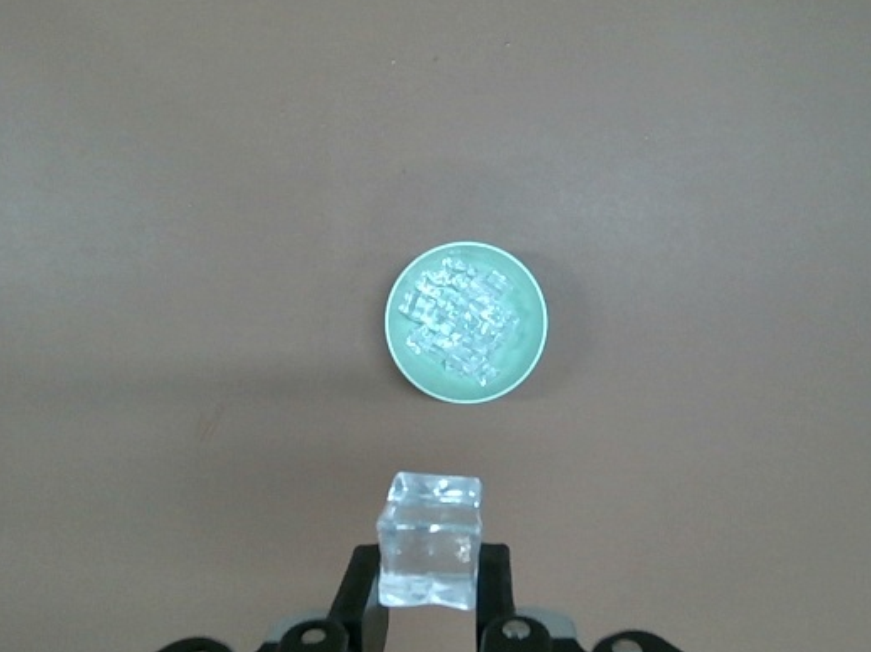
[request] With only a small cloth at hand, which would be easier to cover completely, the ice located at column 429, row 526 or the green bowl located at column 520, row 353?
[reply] The ice.
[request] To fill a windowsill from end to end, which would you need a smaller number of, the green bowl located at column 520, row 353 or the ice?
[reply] The green bowl.
